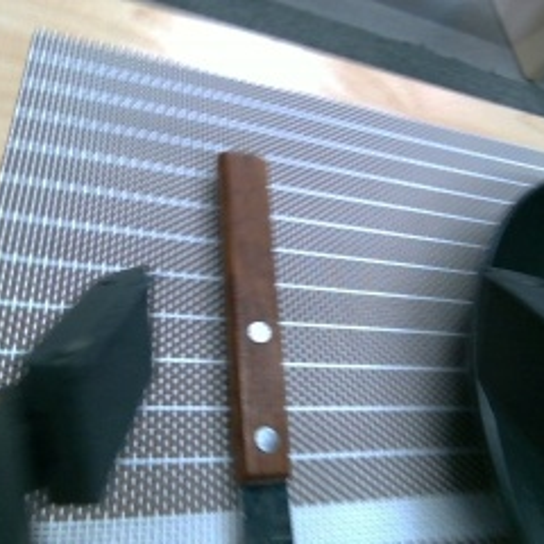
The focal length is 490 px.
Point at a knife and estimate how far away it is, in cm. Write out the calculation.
Position in the image: (257, 375)
Edges: (229, 348), (279, 346)
Size in pixels = sqrt((279 - 229)**2 + (348 - 346)**2) = 50 px
Actual size ~ 1.3 cm
Distance from the camera = focal length * actual size / size in pixels = 490 * 1.3 / 50 = 12.7 cm
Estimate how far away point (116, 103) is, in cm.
16.4
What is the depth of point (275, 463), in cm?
11.8
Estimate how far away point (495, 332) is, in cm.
9.5
